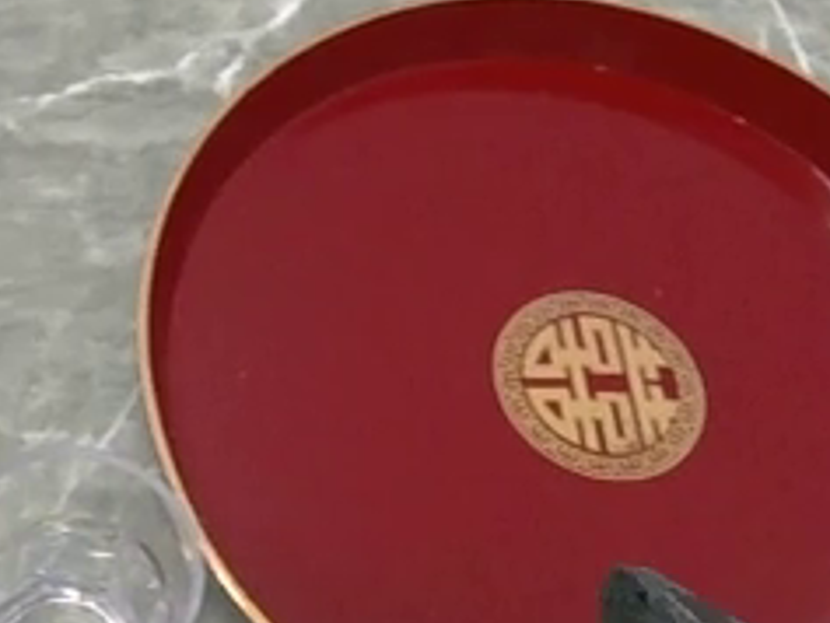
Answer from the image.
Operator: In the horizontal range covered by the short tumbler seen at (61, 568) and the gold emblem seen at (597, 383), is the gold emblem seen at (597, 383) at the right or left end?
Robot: right
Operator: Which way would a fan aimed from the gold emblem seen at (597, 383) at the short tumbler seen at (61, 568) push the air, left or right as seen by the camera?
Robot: left
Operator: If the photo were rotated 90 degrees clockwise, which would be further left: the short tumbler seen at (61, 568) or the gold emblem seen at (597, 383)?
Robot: the short tumbler
